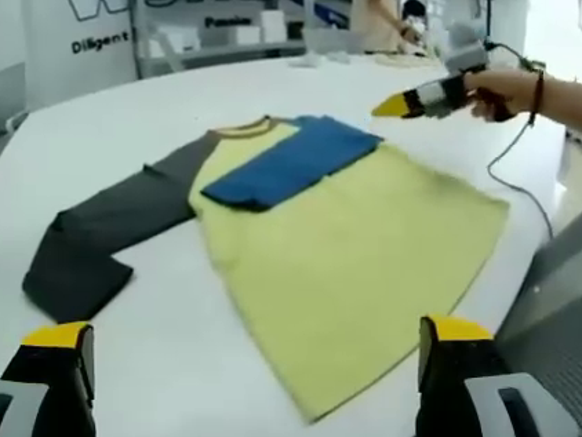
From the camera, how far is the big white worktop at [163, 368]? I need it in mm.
Around 174 millimeters
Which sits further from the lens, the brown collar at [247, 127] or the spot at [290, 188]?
The brown collar at [247, 127]
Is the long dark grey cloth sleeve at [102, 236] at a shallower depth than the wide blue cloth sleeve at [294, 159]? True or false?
True
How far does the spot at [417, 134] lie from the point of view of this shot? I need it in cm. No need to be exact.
Around 52 centimeters
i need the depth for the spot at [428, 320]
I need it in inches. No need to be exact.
Around 4 inches
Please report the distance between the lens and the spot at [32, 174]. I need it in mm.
Around 365 millimeters
